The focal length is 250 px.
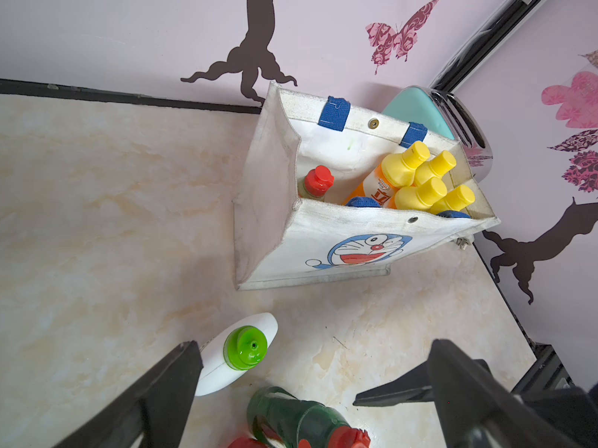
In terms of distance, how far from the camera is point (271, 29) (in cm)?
47.3

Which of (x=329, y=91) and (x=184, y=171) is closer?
(x=184, y=171)

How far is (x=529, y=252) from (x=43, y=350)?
38.80 inches

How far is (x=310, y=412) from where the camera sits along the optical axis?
0.234 meters

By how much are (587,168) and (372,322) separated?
24.22 inches

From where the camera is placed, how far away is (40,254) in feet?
1.065

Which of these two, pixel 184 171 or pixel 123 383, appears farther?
pixel 184 171

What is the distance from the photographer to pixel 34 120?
0.382 metres

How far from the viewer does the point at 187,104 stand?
516 millimetres

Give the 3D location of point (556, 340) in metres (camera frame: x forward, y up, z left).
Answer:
(0.637, -0.289, -0.684)

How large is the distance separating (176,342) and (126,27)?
17.67 inches

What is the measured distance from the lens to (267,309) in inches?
15.87

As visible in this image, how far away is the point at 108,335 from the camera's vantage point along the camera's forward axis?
32.0cm

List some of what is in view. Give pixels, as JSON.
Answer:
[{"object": "white shopping bag", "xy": [273, 217]}]

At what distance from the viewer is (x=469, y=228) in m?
0.336

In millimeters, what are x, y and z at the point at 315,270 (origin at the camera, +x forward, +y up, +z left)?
(400, -68, -28)

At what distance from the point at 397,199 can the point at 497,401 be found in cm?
30.1

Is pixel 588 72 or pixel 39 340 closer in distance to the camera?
pixel 39 340
